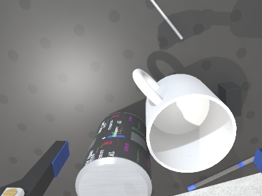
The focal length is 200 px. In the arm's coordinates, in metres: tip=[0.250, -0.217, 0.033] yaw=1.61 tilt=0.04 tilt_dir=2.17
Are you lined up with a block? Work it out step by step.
Block: at (231, 97)
Going straight down, the gripper lands at: (154, 100)
Offset right in the image ~ 0.095 m
Offset up in the image ~ -0.009 m
Image right, in the arm's axes = (cos(yaw), sin(yaw)) = (cos(1.61), sin(1.61)) = (-0.039, 0.999)
Image up, in the arm's axes = (-sin(yaw), cos(yaw)) = (-0.999, -0.039)
Move = offset right * image right + offset up * image up = 0.095 * (-0.039, 0.999) + (-0.009) * (-0.999, -0.039) = (0.005, 0.095) m
Goal = tip + move = (0.250, -0.217) + (0.005, 0.095) = (0.255, -0.122) m
Length of the move = sqrt(0.005**2 + 0.095**2) = 0.095 m
Lined up (within 0.02 m)? 0.095 >= 0.02, so no
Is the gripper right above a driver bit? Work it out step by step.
Driver bit: at (158, 9)
Going straight down, the gripper lands at: (154, 100)
Offset right in the image ~ 0.003 m
Offset up in the image ~ 0.084 m
Image right, in the arm's axes = (cos(yaw), sin(yaw)) = (cos(1.61), sin(1.61)) = (-0.039, 0.999)
Image up, in the arm's axes = (-sin(yaw), cos(yaw)) = (-0.999, -0.039)
Move = offset right * image right + offset up * image up = 0.003 * (-0.039, 0.999) + 0.084 * (-0.999, -0.039) = (-0.084, 0.000) m
Goal = tip + move = (0.250, -0.217) + (-0.084, 0.000) = (0.166, -0.217) m
Length of the move = sqrt((-0.084)**2 + 0.000**2) = 0.084 m
Lined up (within 0.02 m)? 0.084 >= 0.02, so no
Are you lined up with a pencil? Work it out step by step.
Pencil: at (221, 173)
Going straight down, the gripper lands at: (154, 100)
Offset right in the image ~ 0.116 m
Offset up in the image ~ -0.143 m
Image right, in the arm's axes = (cos(yaw), sin(yaw)) = (cos(1.61), sin(1.61)) = (-0.039, 0.999)
Image up, in the arm's axes = (-sin(yaw), cos(yaw)) = (-0.999, -0.039)
Move = offset right * image right + offset up * image up = 0.116 * (-0.039, 0.999) + (-0.143) * (-0.999, -0.039) = (0.138, 0.121) m
Goal = tip + move = (0.250, -0.217) + (0.138, 0.121) = (0.388, -0.096) m
Length of the move = sqrt(0.138**2 + 0.121**2) = 0.184 m
Lined up (within 0.02 m)? 0.184 >= 0.02, so no
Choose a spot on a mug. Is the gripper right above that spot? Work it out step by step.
Mug: at (185, 122)
Going straight down, the gripper lands at: (154, 100)
Offset right in the image ~ 0.050 m
Offset up in the image ~ -0.056 m
Image right, in the arm's axes = (cos(yaw), sin(yaw)) = (cos(1.61), sin(1.61)) = (-0.039, 0.999)
Image up, in the arm's axes = (-sin(yaw), cos(yaw)) = (-0.999, -0.039)
Move = offset right * image right + offset up * image up = 0.050 * (-0.039, 0.999) + (-0.056) * (-0.999, -0.039) = (0.054, 0.052) m
Goal = tip + move = (0.250, -0.217) + (0.054, 0.052) = (0.304, -0.165) m
Length of the move = sqrt(0.054**2 + 0.052**2) = 0.075 m
Lined up (within 0.02 m)? 0.075 >= 0.02, so no
